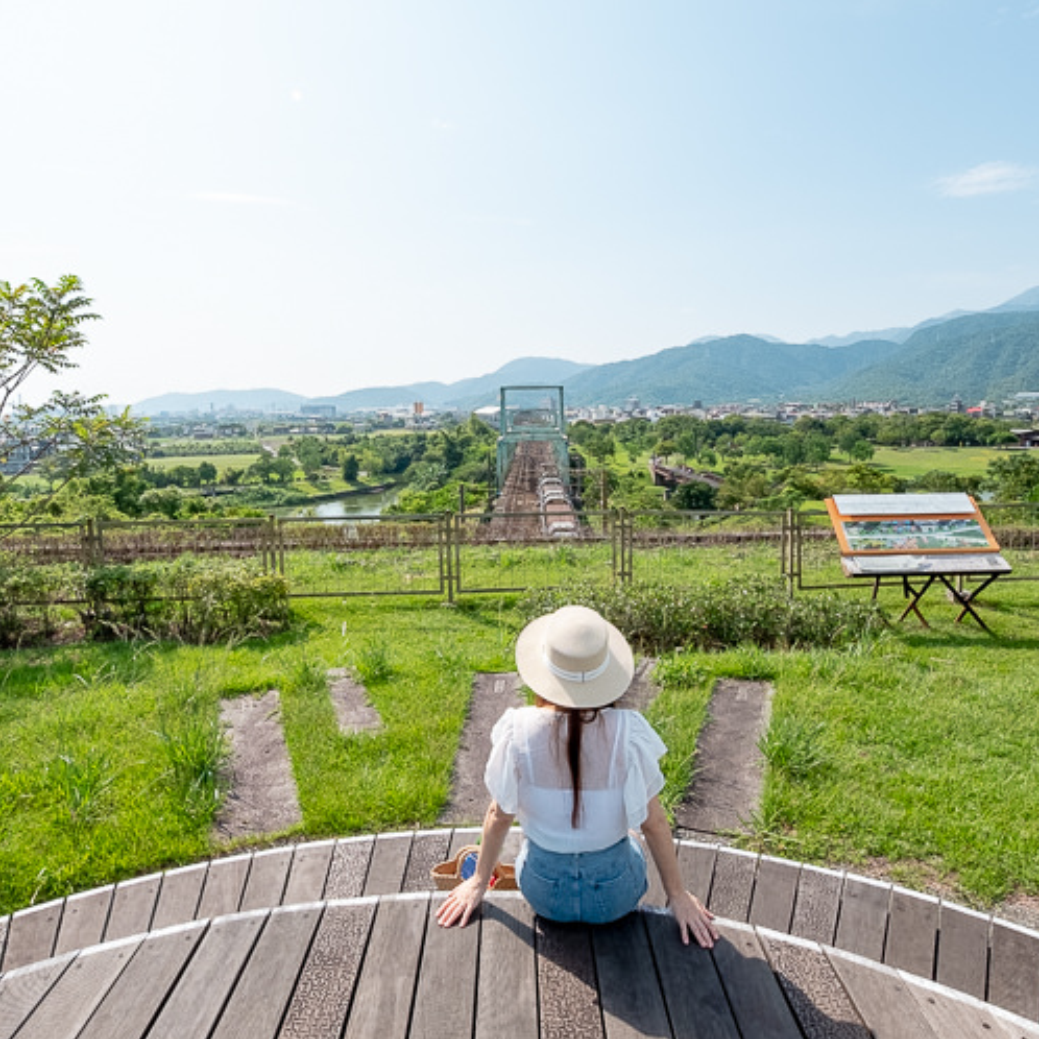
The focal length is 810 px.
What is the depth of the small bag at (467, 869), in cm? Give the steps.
Opposite edges: (431, 871), (514, 868)
Actual span ≈ 25.8 cm
Span in pixels = √((514 − 431)² + (871 − 868)²) = 83 px
Depth = focal length × actual span ÷ span in pixels = 810 × 25.8 ÷ 83 = 251.8 cm
